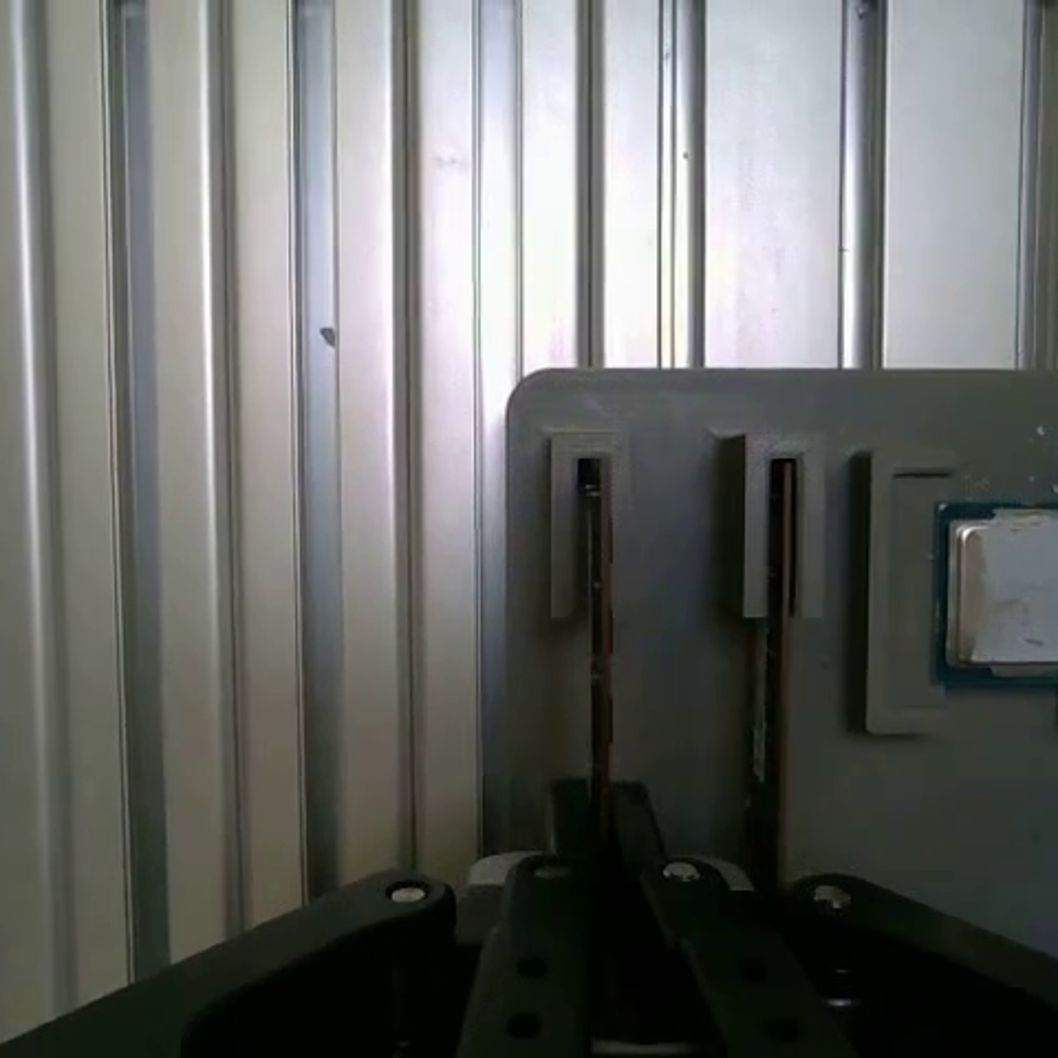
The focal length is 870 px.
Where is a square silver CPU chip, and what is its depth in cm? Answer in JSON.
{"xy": [1026, 594], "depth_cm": 17.1}
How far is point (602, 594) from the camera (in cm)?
18.0
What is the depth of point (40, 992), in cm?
19.5
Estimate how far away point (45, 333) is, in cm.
18.7
